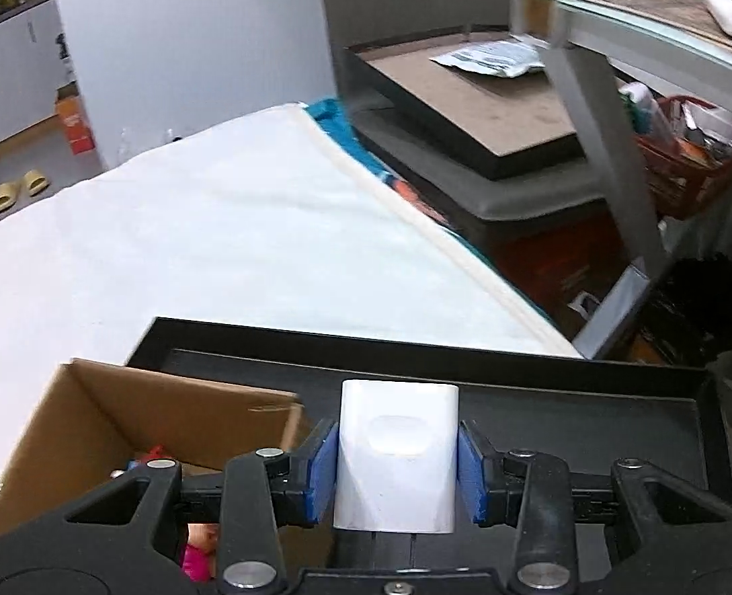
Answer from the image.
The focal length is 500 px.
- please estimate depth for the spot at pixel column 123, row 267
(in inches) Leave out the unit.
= 17.9
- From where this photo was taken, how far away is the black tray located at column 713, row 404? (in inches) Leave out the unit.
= 9.7
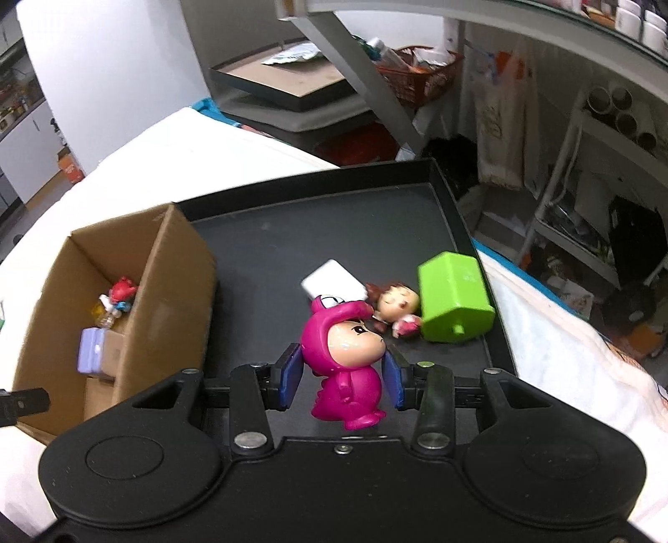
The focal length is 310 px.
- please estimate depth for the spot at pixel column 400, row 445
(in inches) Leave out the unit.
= 2.2
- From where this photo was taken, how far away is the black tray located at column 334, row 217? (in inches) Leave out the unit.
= 11.7
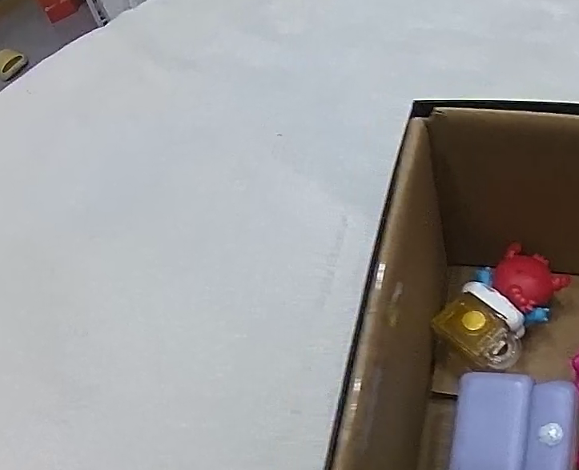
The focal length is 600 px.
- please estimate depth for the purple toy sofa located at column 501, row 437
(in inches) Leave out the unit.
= 6.9
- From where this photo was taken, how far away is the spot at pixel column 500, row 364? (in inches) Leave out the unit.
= 8.3
